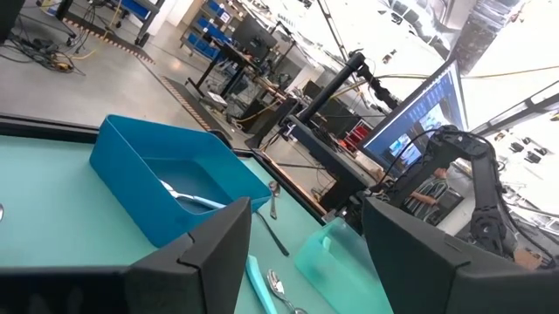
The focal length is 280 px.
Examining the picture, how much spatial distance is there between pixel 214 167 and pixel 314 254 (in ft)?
0.854

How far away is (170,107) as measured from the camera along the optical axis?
10.967ft

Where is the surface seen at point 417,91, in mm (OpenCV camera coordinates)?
(456, -230, 945)

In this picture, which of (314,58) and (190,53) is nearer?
(314,58)

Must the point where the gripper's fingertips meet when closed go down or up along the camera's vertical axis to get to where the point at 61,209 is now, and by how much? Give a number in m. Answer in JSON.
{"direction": "down", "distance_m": 0.033}

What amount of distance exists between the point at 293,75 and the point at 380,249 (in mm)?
4505

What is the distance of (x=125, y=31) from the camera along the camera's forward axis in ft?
14.403

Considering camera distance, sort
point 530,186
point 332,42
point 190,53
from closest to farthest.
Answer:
1. point 530,186
2. point 332,42
3. point 190,53

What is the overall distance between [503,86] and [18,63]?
14.673 ft

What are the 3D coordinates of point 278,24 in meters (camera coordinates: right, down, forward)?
(-0.061, -2.127, 4.442)

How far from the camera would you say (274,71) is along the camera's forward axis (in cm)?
446.9

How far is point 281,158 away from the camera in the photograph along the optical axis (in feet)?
12.393

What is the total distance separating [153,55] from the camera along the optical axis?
458.8 cm

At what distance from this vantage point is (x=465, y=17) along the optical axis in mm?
3024

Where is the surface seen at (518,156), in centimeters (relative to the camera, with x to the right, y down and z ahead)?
(285.1, -3.6, 337.4)

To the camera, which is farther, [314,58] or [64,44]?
[314,58]

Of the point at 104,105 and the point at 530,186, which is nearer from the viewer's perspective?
the point at 104,105

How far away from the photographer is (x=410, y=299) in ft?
0.244

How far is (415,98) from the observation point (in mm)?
948

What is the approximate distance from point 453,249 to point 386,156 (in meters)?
1.103

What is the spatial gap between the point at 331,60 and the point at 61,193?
14.061 ft

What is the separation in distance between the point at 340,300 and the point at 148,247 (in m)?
0.317

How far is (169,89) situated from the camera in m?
3.843

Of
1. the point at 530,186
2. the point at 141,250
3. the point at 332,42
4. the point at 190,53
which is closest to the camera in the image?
the point at 141,250

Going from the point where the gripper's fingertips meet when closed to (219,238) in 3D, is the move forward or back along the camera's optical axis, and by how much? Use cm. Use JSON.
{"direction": "back", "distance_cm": 3.9}

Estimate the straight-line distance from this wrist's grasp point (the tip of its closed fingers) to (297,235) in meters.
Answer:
0.534

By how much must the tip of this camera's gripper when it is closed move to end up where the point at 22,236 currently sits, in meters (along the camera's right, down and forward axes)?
(-0.235, 0.048, 0.133)
